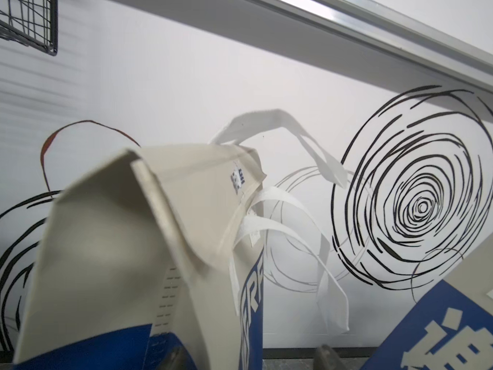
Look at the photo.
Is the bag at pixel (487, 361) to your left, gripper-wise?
no
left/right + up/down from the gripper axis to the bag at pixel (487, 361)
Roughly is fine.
right: 15 cm / down: 6 cm
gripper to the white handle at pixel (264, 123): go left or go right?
right
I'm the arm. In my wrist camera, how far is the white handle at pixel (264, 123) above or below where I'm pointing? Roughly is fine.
up: 5 cm
